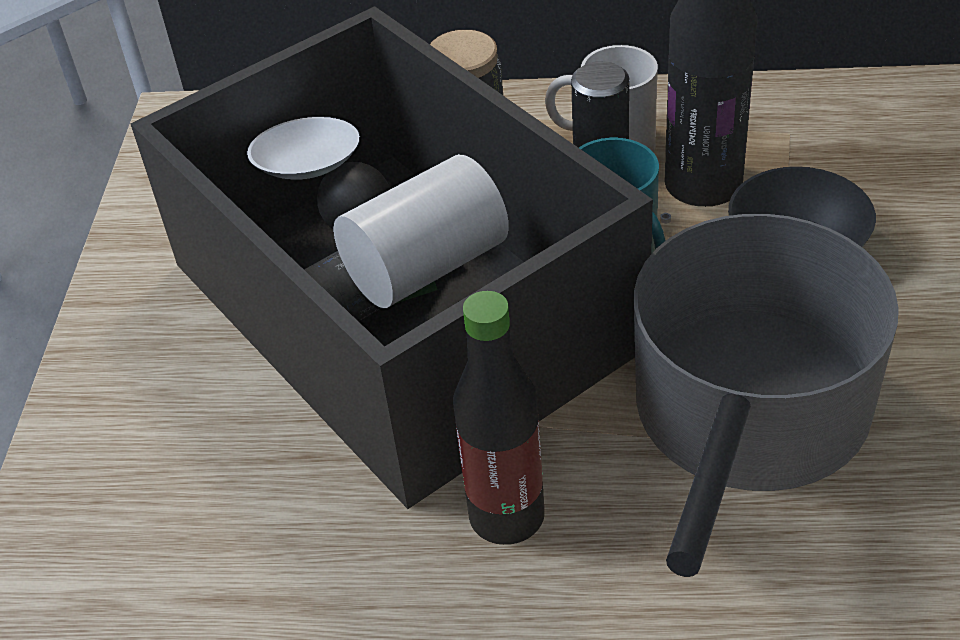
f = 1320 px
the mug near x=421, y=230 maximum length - 5.2 in
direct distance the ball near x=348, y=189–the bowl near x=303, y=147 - 3.4 in
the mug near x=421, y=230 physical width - 3.0 in
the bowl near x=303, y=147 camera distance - 47.6 in
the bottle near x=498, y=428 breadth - 2.3 in
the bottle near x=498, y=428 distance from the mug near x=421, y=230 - 6.9 in
